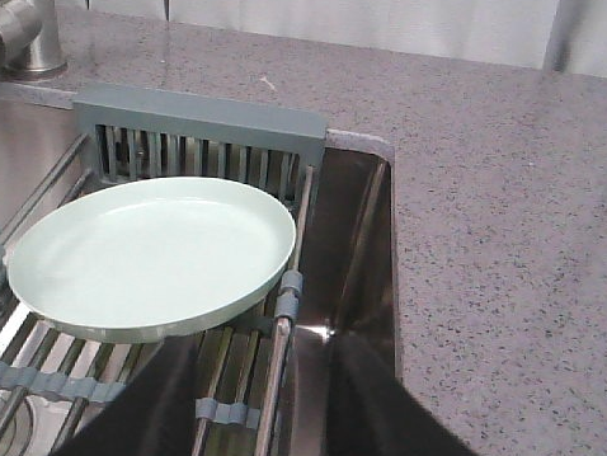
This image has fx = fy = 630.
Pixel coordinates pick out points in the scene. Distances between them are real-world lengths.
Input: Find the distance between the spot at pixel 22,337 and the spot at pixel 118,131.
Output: 0.181 metres
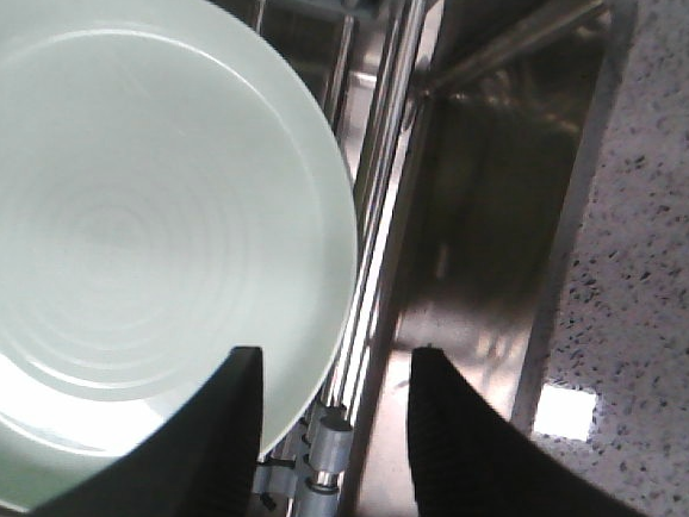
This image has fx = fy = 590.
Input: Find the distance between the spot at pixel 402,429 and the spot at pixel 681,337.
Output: 0.134 metres
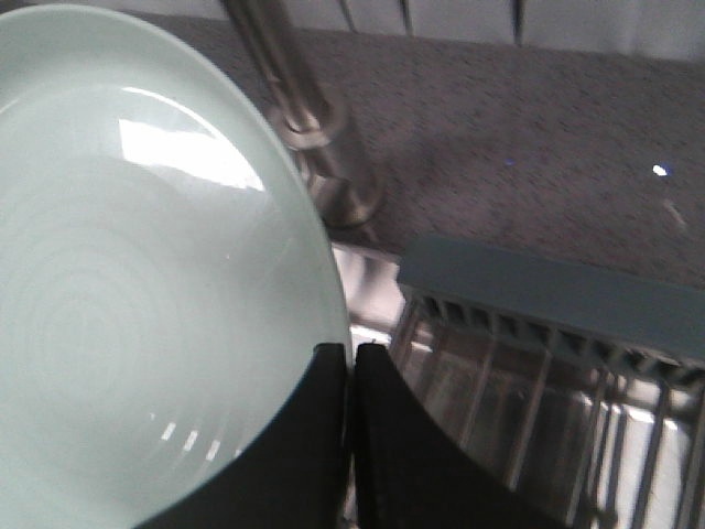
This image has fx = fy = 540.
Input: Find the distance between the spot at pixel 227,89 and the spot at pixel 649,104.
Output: 0.300 metres
